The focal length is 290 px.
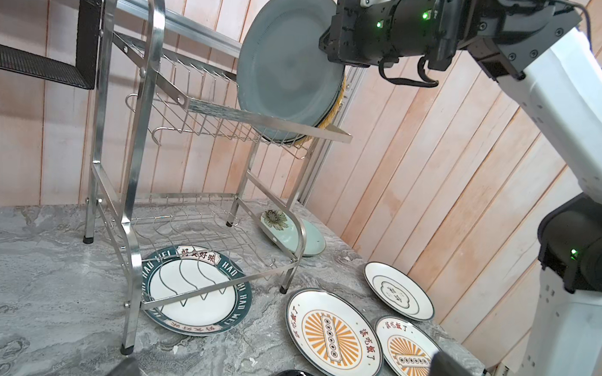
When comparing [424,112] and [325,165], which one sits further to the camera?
[325,165]

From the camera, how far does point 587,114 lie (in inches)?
11.90

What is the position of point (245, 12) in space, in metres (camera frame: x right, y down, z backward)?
(-0.128, -0.371, -0.675)

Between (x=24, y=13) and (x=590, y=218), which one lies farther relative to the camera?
(x=24, y=13)

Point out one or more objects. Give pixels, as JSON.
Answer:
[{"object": "grey-teal plate", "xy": [282, 68]}, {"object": "mint plate", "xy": [290, 229]}, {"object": "steel dish rack", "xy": [148, 117]}]

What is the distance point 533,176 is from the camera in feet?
2.34

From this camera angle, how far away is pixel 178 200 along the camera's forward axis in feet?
2.42

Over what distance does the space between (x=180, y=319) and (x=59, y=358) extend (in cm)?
15.1

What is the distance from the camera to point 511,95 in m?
0.33

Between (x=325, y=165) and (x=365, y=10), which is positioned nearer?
(x=365, y=10)

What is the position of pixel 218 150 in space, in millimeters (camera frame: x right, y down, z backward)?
(-229, -93, -789)

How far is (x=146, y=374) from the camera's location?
0.35 metres

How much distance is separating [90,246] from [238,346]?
1.022ft

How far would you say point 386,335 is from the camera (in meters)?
0.61

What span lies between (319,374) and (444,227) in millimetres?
547

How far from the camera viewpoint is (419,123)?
0.88m

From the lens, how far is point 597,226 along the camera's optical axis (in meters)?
0.34

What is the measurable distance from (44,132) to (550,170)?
3.452 feet
